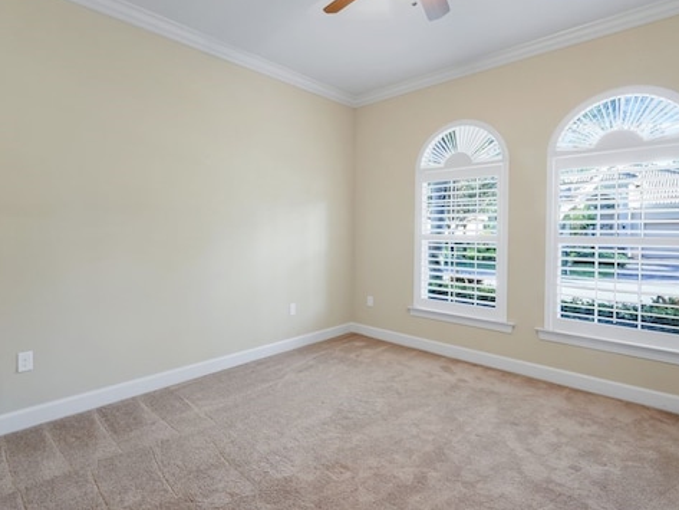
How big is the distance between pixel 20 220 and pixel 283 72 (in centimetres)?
271

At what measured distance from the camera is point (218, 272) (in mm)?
3382

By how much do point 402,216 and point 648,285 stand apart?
2.12 meters

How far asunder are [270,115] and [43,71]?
6.45 feet

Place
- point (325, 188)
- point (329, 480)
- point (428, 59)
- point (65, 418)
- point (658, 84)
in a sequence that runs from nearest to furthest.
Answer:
point (329, 480) < point (65, 418) < point (658, 84) < point (428, 59) < point (325, 188)

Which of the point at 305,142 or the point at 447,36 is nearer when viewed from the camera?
the point at 447,36

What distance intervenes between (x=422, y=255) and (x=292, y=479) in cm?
279

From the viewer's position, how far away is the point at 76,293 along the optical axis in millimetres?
2474

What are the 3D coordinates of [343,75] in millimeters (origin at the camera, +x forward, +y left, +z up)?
(4063, -22, 1890)

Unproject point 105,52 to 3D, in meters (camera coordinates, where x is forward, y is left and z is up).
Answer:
(2.55, 1.68, 1.45)

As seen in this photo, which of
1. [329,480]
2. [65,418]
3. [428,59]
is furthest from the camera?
[428,59]

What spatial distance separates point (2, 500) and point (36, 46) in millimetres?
2572

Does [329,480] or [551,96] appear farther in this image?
[551,96]

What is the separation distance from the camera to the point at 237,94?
346cm

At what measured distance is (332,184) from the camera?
15.0ft

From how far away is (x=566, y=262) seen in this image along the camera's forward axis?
350cm

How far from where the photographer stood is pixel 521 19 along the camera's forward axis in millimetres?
3116

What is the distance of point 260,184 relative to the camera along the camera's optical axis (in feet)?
12.2

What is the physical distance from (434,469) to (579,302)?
6.70 feet

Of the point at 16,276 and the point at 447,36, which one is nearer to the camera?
the point at 16,276

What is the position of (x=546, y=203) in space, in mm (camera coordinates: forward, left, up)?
(3551, -1728, 448)

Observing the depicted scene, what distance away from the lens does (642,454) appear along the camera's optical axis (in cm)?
251

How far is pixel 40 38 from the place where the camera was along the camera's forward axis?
88.6 inches
